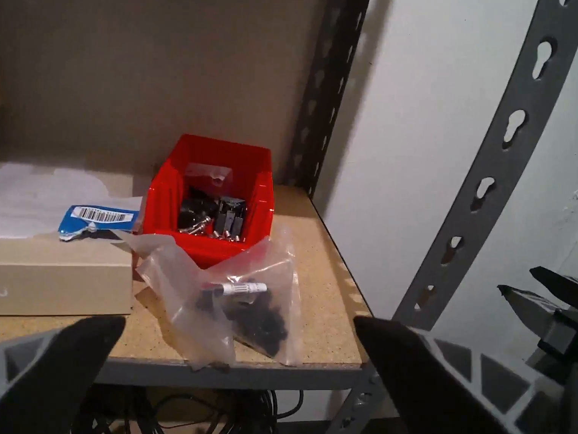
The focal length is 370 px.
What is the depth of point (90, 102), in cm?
46.1
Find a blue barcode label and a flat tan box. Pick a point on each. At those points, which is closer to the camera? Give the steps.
Blue barcode label: pixel (97, 219), depth ~ 28.0 cm
Flat tan box: pixel (6, 265), depth ~ 23.0 cm
Comparison: 23.0 < 28.0
Closer: flat tan box
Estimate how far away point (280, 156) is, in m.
0.53
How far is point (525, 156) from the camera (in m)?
0.18
